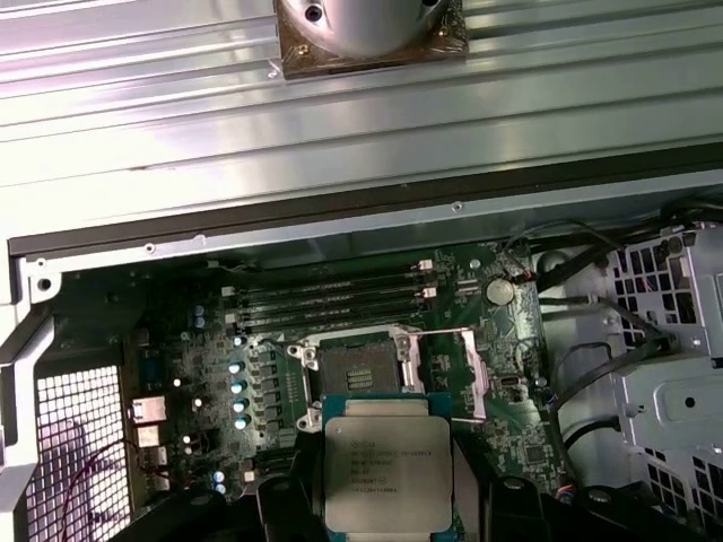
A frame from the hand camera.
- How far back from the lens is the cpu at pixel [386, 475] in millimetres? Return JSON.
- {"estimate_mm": 148}
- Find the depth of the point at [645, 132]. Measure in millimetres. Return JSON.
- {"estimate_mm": 364}
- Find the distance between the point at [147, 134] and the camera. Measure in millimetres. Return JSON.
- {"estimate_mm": 378}
